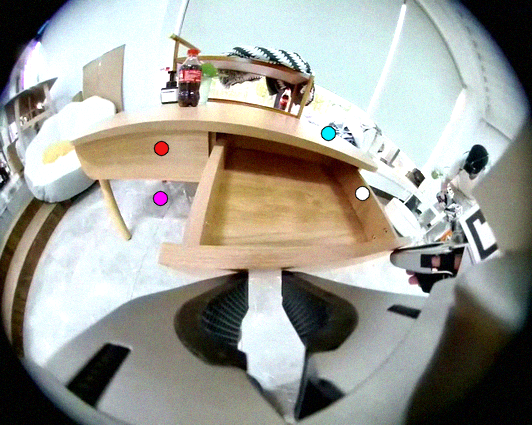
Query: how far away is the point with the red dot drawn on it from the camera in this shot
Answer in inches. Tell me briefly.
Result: That's 7in.
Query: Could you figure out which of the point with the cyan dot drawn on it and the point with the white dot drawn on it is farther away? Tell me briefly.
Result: The point with the cyan dot drawn on it, I'd say.
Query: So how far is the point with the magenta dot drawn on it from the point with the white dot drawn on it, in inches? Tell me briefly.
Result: Straight line: 34in.
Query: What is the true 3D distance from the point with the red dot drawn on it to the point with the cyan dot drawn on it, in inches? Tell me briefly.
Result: Close to 22in.
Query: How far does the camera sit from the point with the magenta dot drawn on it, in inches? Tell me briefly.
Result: The depth is 22in.
